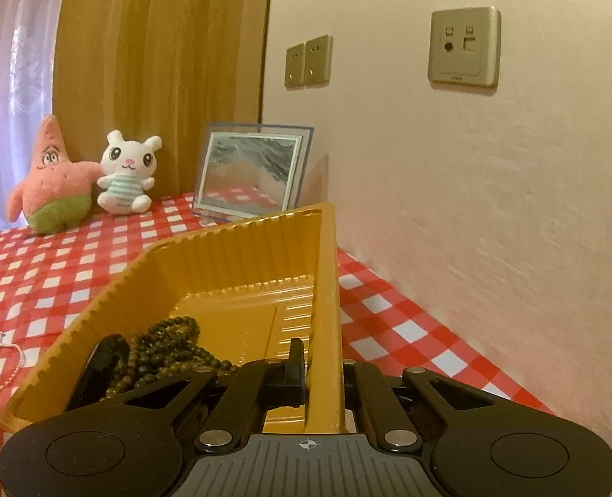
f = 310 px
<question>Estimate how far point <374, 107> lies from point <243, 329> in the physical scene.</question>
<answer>30.7 centimetres</answer>
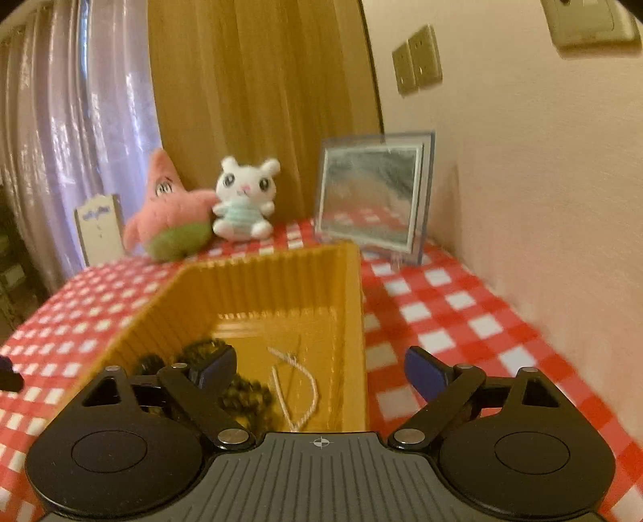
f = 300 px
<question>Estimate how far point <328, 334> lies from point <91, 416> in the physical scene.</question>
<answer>24.5 centimetres</answer>
